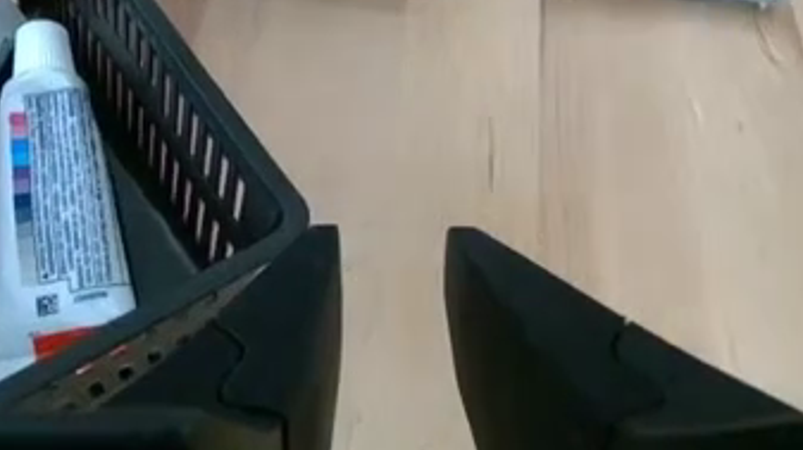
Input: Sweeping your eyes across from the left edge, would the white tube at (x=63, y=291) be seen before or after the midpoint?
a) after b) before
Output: b
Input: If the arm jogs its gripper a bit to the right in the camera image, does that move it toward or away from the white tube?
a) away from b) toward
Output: a
